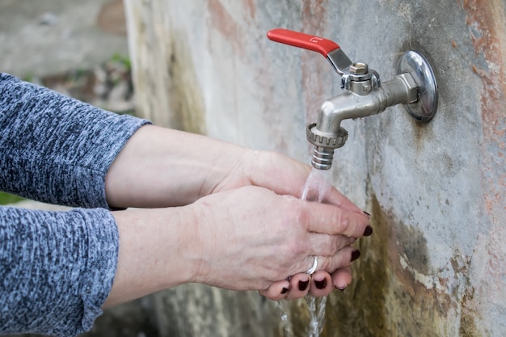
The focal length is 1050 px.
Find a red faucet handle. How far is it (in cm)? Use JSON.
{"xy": [313, 46], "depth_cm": 95.8}
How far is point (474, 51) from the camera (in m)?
0.878
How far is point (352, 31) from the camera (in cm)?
105.2
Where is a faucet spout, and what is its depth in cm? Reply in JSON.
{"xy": [354, 110], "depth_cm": 92.7}
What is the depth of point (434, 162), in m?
0.967
